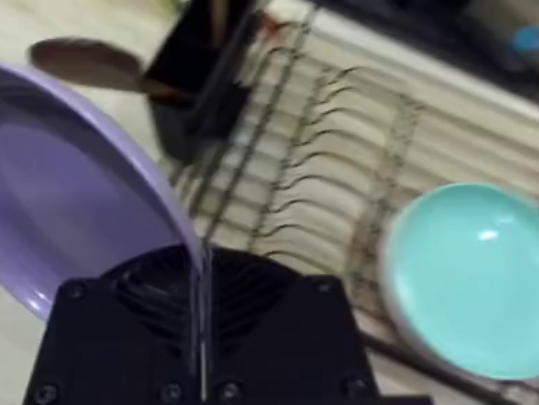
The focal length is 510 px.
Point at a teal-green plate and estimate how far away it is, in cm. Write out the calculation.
Location: (492, 280)
Edges: (484, 184), (484, 379)
Size in the image = 379 − 184 = 195 px
Physical size ≈ 17.7 cm
Distance from the camera = focal length × physical size / size in the image = 510 × 17.7 / 195 = 46.3 cm
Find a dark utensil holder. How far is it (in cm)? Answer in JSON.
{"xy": [196, 64], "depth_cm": 47.5}
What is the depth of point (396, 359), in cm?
46.1
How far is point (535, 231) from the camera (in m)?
0.473
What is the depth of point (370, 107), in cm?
57.4
